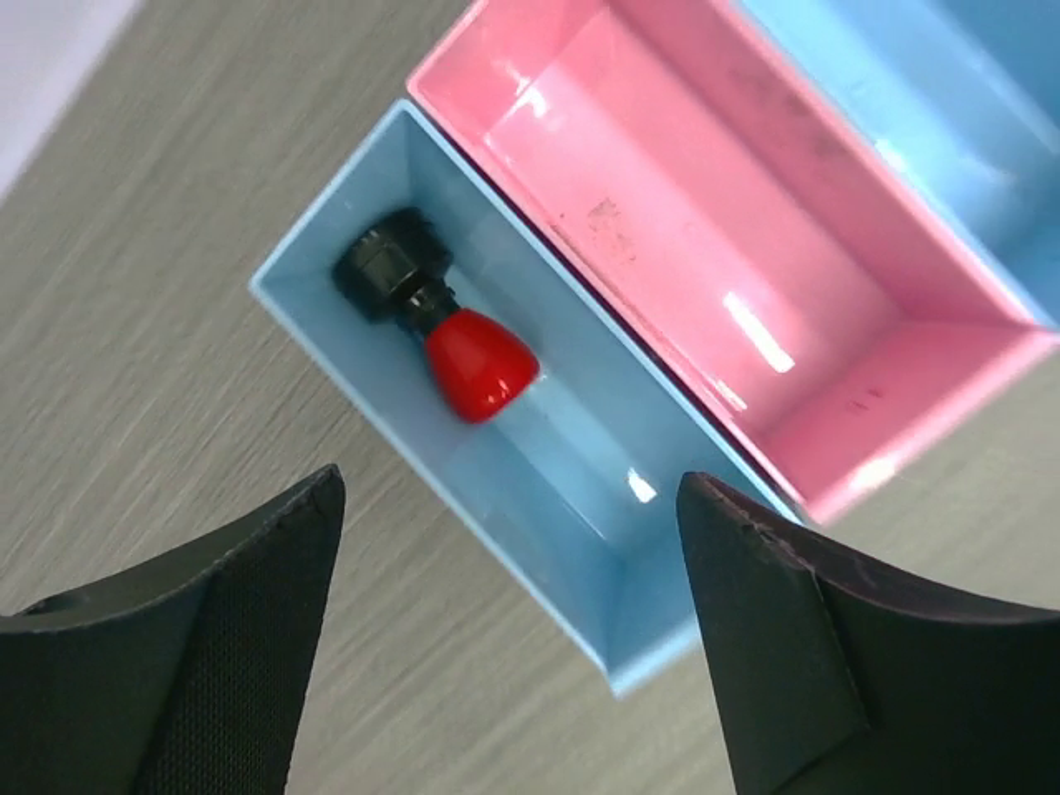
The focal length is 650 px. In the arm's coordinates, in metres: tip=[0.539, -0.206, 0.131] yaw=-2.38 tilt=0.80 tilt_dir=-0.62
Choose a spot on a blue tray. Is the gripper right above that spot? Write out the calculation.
Blue tray: at (565, 484)
Going straight down, the gripper lands at: (572, 420)
Offset right in the image: about -0.002 m
Offset up in the image: about -0.026 m
Image right, in the arm's axes = (cos(yaw), sin(yaw)) = (cos(-2.38), sin(-2.38)) = (-0.724, -0.690)
Image up, in the arm's axes = (-sin(yaw), cos(yaw)) = (0.690, -0.724)
Move = offset right * image right + offset up * image up = -0.002 * (-0.724, -0.690) + (-0.026) * (0.690, -0.724) = (-0.016, 0.020) m
Target = tip + move = (0.539, -0.206) + (-0.016, 0.020) = (0.523, -0.186) m
Length of the move = sqrt((-0.016)^2 + 0.020^2) = 0.026 m
Lined up (within 0.02 m)? 0.026 >= 0.02, so no
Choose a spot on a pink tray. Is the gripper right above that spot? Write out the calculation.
Pink tray: at (807, 298)
Going straight down, the gripper lands at: (572, 420)
Offset right in the image: about 0.086 m
Offset up in the image: about 0.047 m
Image right, in the arm's axes = (cos(yaw), sin(yaw)) = (cos(-2.38), sin(-2.38)) = (-0.724, -0.690)
Image up, in the arm's axes = (-sin(yaw), cos(yaw)) = (0.690, -0.724)
Move = offset right * image right + offset up * image up = 0.086 * (-0.724, -0.690) + 0.047 * (0.690, -0.724) = (-0.030, -0.093) m
Target = tip + move = (0.539, -0.206) + (-0.030, -0.093) = (0.509, -0.299) m
Length of the move = sqrt((-0.030)^2 + (-0.093)^2) = 0.098 m
Lined up (within 0.02 m)? 0.098 >= 0.02, so no
